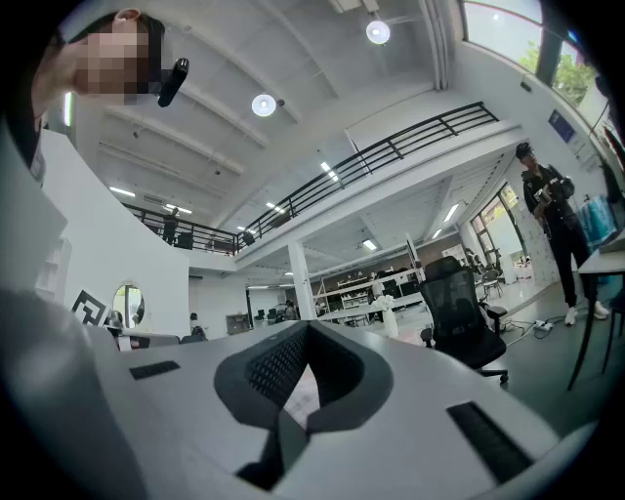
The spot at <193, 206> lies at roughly 245.4 in from the camera.
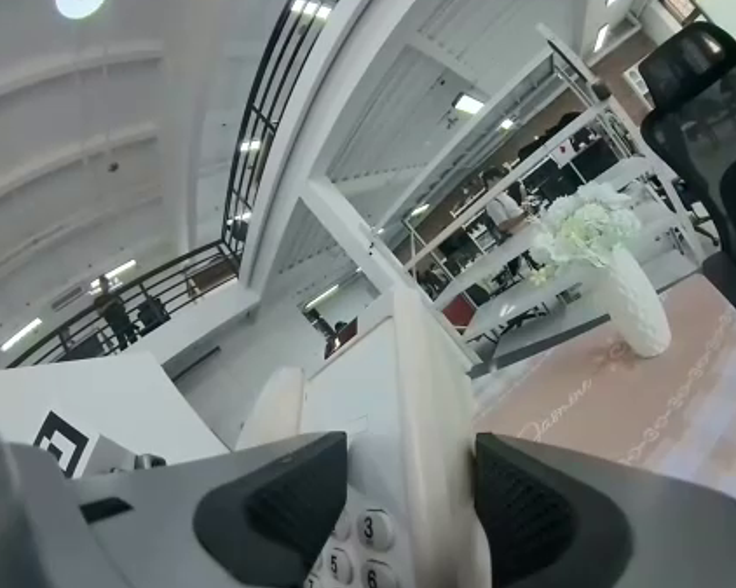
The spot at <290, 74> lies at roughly 87.0 in from the camera.
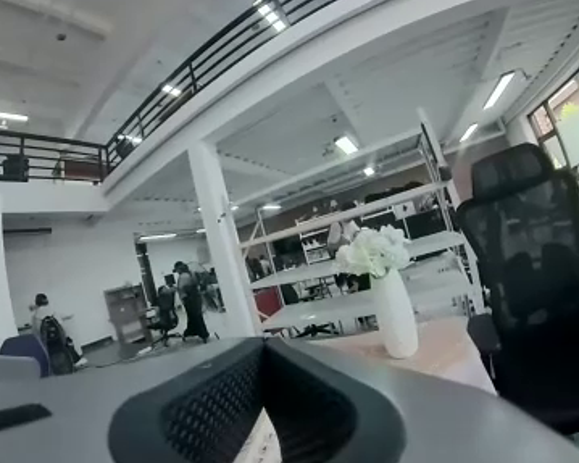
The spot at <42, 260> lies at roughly 122.9 in from the camera.
